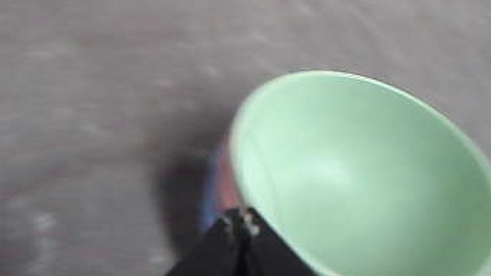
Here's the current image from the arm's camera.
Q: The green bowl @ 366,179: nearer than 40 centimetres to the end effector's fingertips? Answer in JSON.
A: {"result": true}
